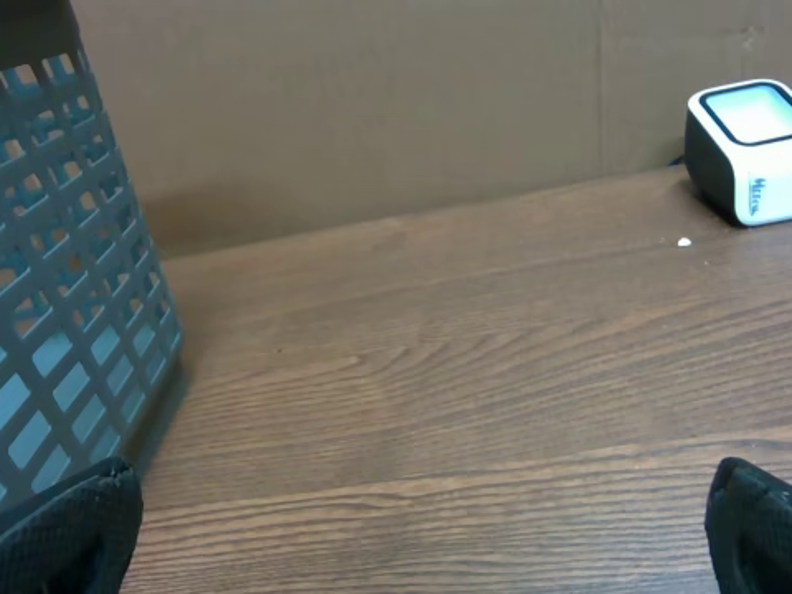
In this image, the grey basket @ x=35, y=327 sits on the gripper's left.
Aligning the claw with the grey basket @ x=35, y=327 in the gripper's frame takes 17.8 cm left and 4.9 cm down.
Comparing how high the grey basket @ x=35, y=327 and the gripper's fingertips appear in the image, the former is higher.
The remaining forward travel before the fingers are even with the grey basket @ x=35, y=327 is 14.6 cm.
